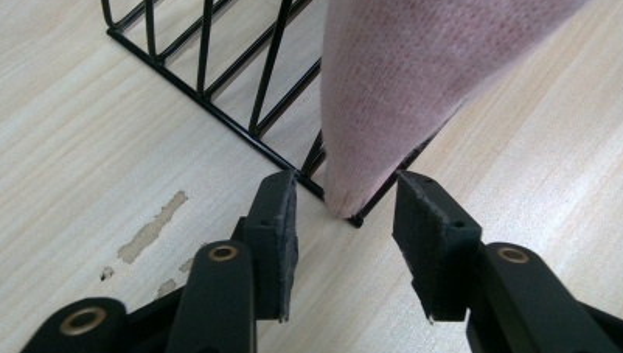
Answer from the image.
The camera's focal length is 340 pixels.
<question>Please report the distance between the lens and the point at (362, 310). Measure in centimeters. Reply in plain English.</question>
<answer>Somewhere near 14.7 cm.</answer>
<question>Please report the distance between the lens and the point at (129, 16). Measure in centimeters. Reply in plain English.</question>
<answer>Somewhere near 18.0 cm.</answer>
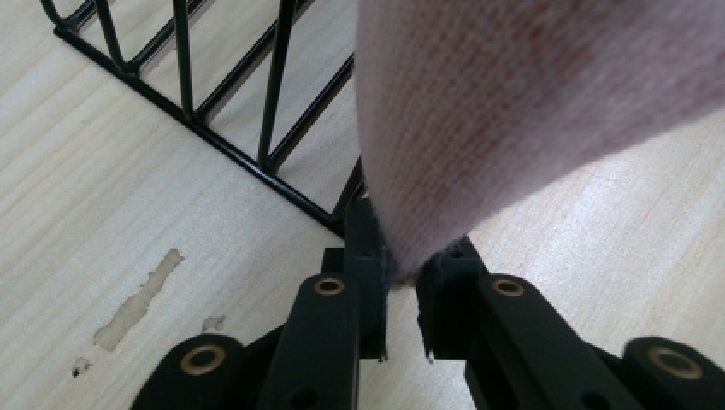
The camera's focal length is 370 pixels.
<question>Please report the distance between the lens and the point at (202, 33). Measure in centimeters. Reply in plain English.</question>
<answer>Somewhere near 14.5 cm.</answer>
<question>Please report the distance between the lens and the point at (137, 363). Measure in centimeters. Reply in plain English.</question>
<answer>Somewhere near 12.2 cm.</answer>
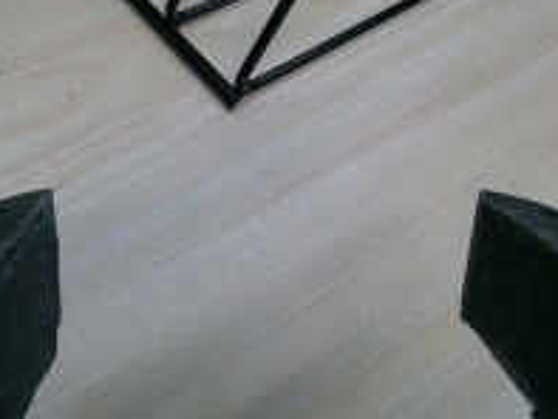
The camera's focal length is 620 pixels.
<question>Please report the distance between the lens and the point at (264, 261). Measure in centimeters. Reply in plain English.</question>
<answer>Somewhere near 15.1 cm.</answer>
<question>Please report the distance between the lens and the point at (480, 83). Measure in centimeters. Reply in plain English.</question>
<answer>Somewhere near 19.6 cm.</answer>
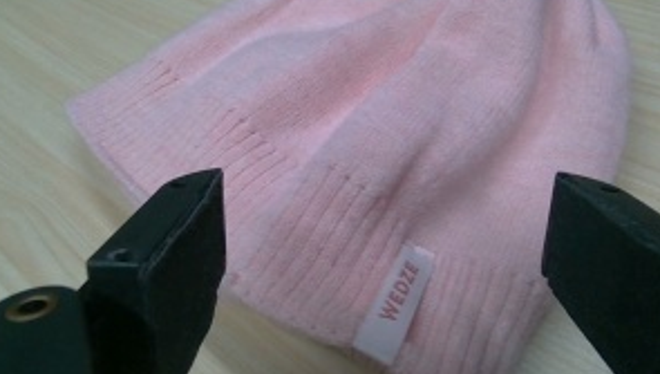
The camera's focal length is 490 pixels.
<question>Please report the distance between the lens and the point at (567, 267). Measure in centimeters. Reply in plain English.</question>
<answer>Somewhere near 8.9 cm.</answer>
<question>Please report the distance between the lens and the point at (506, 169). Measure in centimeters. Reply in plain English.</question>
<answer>Somewhere near 15.1 cm.</answer>
